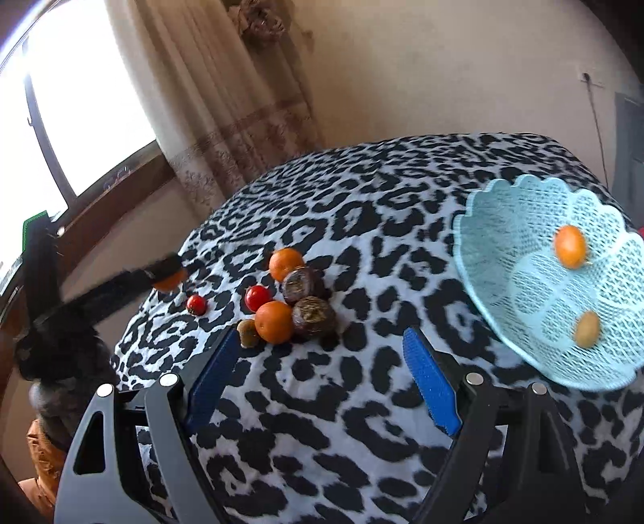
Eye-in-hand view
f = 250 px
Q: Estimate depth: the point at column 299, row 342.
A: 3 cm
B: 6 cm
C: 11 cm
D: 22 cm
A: D
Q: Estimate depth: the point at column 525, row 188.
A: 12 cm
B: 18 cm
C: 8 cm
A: B
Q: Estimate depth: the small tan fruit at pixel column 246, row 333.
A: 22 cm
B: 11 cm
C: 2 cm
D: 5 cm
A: A
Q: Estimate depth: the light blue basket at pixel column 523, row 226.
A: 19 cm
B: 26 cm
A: A
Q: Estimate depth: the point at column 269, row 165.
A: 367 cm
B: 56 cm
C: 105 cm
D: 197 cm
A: C
